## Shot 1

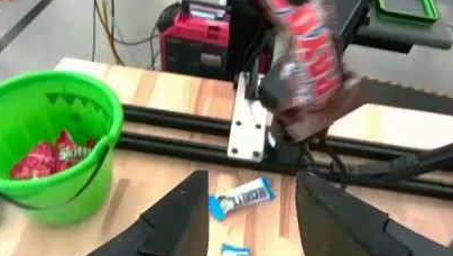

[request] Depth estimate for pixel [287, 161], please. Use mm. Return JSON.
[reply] {"estimate_mm": 511}
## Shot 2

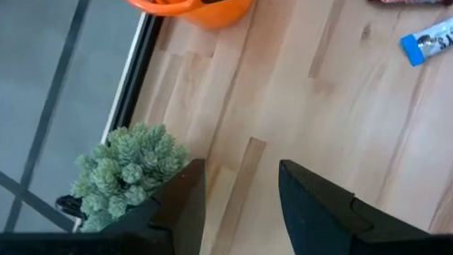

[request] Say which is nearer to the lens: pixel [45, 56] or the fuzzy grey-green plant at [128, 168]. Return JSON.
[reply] {"estimate": "fuzzy grey-green plant at [128, 168]"}
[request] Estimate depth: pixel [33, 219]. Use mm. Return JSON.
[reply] {"estimate_mm": 1600}
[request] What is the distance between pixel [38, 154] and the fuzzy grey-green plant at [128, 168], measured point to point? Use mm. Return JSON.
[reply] {"estimate_mm": 1638}
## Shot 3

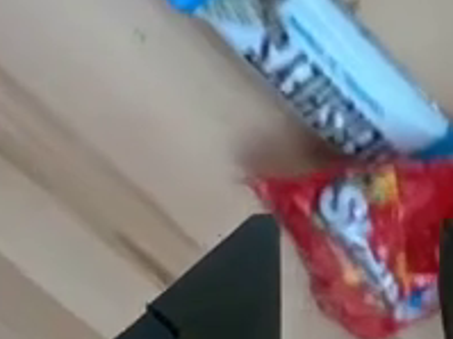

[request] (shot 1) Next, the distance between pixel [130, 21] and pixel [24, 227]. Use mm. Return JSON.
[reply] {"estimate_mm": 2032}
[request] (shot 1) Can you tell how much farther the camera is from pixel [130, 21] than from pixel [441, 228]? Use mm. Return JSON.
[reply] {"estimate_mm": 1785}
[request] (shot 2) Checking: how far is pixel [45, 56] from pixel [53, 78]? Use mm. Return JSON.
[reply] {"estimate_mm": 149}
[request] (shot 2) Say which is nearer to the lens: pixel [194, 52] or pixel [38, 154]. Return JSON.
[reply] {"estimate": "pixel [194, 52]"}
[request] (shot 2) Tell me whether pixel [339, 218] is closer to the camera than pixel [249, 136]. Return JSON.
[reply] {"estimate": true}
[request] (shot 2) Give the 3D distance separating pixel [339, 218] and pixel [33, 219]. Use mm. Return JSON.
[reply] {"estimate_mm": 1953}
